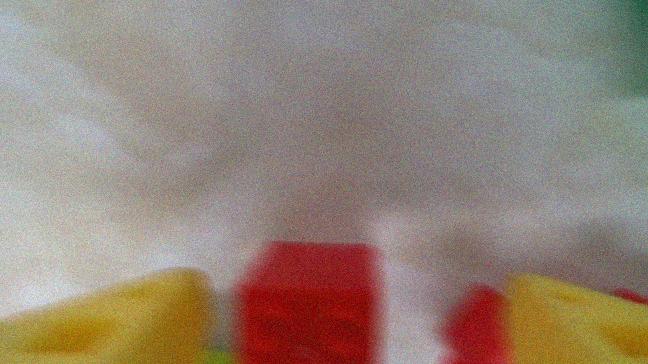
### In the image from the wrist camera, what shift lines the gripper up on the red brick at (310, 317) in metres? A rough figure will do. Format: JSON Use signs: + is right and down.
{"right_m": -0.01, "down_m": 0.01}

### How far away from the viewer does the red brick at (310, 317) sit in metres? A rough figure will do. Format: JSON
{"estimate_m": 0.10}

